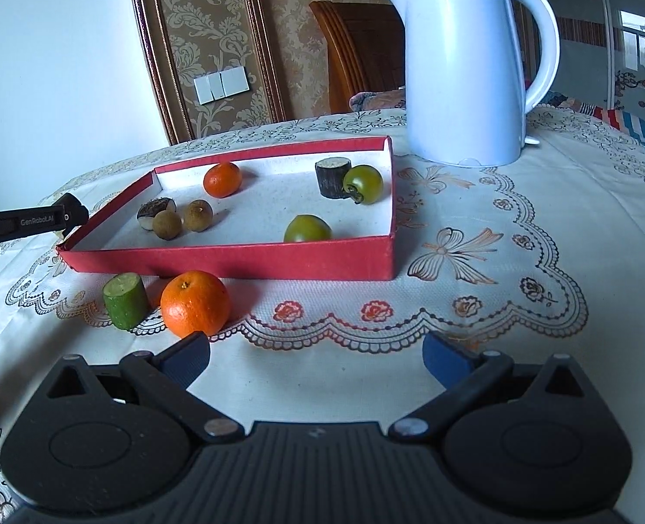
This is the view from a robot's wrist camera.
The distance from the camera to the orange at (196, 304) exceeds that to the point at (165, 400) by 10.7cm.
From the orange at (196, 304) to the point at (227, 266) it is 4.9cm.
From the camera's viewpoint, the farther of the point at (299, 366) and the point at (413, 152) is the point at (413, 152).
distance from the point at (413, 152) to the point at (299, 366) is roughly 30.7cm
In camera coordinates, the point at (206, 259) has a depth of 21.1cm.
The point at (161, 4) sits 65.5cm from the camera.
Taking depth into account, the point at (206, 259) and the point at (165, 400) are 15.8cm apart.
